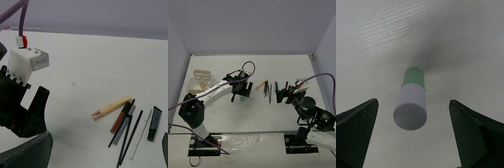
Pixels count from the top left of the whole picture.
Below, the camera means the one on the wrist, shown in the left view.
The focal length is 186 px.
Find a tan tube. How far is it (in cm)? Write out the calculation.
Pixel: (111, 108)
Edges: (91, 117), (131, 96)
Span in pixels = √((131 - 91)² + (117 - 96)²) = 45 px
Real span ≈ 12.9 cm
Depth = focal length × real span / span in pixels = 186 × 12.9 / 45 = 53.3 cm
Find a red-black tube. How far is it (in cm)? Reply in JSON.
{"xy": [120, 118], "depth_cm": 49.4}
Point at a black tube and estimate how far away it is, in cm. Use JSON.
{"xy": [154, 124], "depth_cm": 46.3}
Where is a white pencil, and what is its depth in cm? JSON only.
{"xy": [140, 135], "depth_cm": 46.4}
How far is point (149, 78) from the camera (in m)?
0.566
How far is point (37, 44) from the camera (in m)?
0.748
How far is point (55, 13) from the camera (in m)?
0.730
